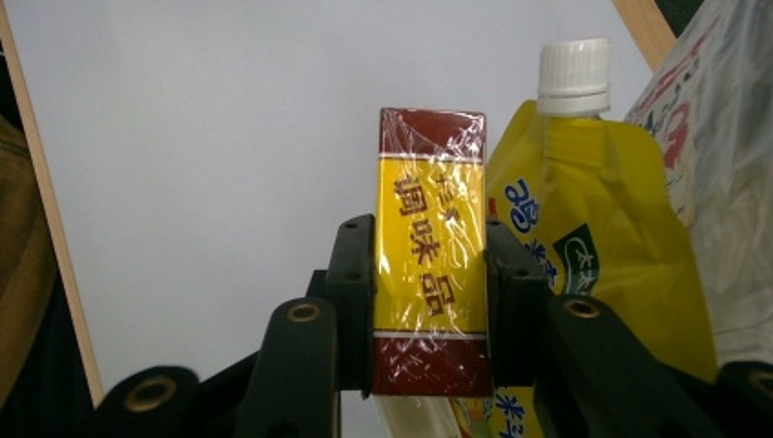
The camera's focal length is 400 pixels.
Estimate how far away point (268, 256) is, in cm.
28.1
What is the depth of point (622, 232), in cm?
11.1
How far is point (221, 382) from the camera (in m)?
0.06
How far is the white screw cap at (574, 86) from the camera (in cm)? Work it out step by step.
Physical size ≈ 2.1 cm
Edges: (574, 41), (574, 115)
Size in the image = 115 - 41 = 74 px
Distance = focal length · physical size / size in the image = 400 · 2.1 / 74 = 11.4 cm
